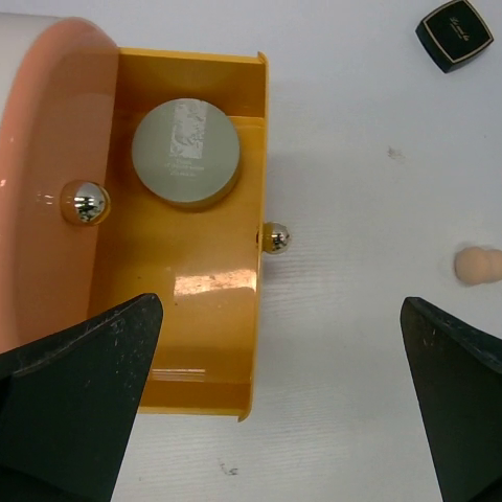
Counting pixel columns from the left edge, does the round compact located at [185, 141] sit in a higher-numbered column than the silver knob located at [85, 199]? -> yes
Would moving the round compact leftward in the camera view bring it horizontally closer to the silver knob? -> yes
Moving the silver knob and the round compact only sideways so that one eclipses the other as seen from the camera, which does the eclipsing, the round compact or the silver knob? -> the silver knob
